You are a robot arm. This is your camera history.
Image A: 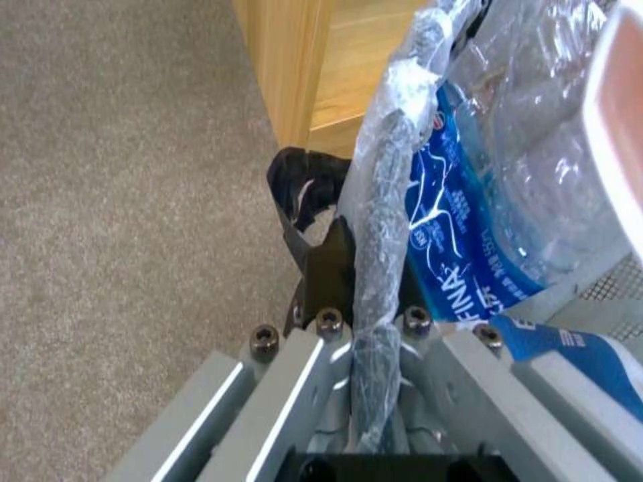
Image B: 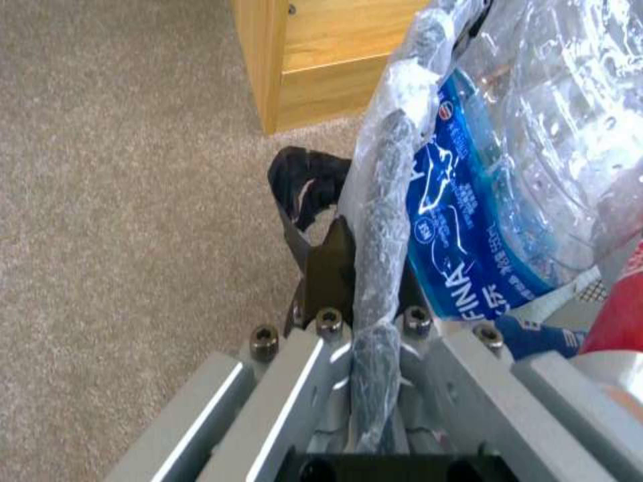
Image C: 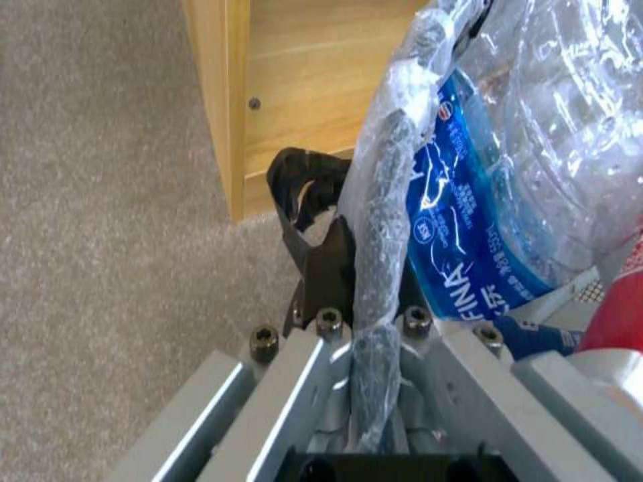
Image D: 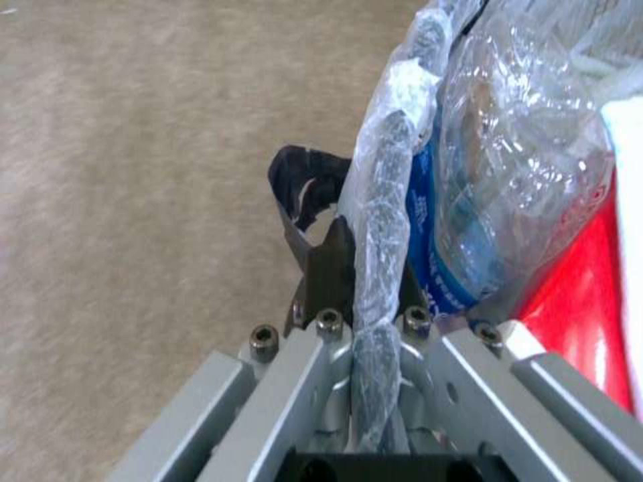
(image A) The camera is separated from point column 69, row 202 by 432mm.
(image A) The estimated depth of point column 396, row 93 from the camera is 120mm.
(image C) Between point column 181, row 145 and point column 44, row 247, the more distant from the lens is point column 181, row 145.
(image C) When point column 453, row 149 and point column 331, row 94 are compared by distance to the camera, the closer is point column 453, row 149.
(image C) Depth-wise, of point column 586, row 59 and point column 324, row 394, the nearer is point column 324, row 394.
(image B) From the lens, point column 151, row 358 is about 357mm away.
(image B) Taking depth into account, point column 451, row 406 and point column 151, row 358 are 356mm apart.
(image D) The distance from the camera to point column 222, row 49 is 431mm.
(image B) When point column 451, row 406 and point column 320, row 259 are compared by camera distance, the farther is point column 320, row 259.
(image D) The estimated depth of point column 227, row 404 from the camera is 76mm.
